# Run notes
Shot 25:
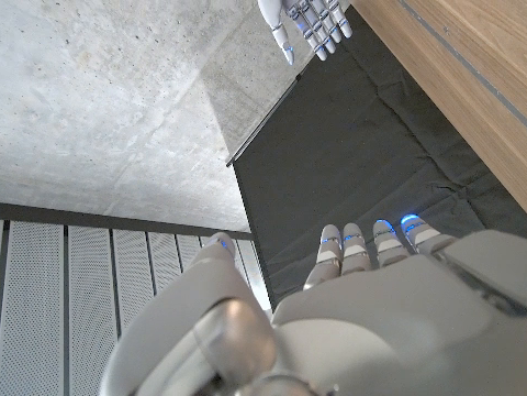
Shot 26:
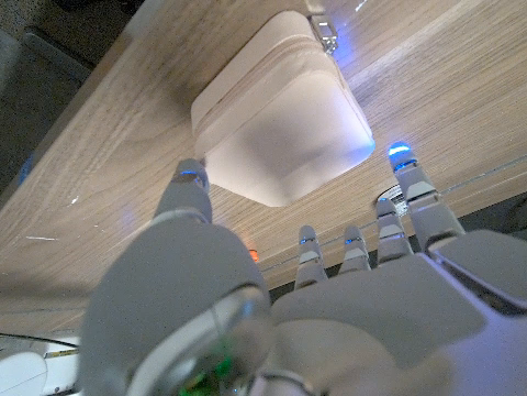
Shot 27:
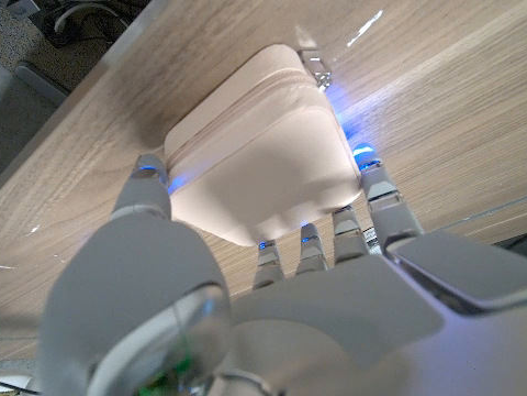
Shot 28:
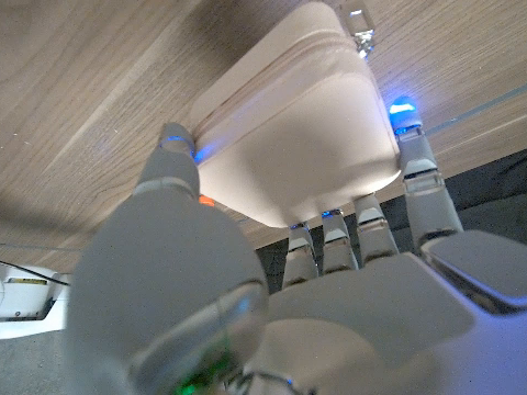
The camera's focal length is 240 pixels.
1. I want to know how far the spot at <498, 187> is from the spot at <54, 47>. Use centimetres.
~85.8 centimetres
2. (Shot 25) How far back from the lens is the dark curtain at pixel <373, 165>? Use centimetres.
It's 78.9 centimetres away.
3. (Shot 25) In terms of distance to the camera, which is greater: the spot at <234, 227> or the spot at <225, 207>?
The spot at <234, 227> is farther.
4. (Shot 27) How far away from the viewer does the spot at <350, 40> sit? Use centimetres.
The spot at <350, 40> sits about 14.3 centimetres away.
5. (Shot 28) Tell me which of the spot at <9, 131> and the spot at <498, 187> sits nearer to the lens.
the spot at <9, 131>
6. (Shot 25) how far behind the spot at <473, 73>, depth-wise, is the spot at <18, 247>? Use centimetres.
77.9 centimetres, approximately.
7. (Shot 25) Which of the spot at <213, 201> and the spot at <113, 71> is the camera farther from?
That would be the spot at <213, 201>.
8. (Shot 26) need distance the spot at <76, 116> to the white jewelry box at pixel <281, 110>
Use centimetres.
It's about 14.0 centimetres.
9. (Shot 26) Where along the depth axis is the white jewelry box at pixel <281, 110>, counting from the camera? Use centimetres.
I'd estimate 12.8 centimetres.
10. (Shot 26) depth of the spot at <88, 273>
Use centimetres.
About 39.3 centimetres from the camera.
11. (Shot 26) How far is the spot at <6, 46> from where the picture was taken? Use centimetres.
It's 80.8 centimetres away.
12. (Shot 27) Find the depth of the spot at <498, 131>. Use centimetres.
Maybe 24.9 centimetres.
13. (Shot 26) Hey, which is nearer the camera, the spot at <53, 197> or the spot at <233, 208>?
The spot at <53, 197> is the nearer one.
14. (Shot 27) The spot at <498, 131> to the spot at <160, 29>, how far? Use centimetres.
Roughly 29.6 centimetres.
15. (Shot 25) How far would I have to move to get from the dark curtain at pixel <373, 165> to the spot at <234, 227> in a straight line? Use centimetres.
Looks like 153.4 centimetres.
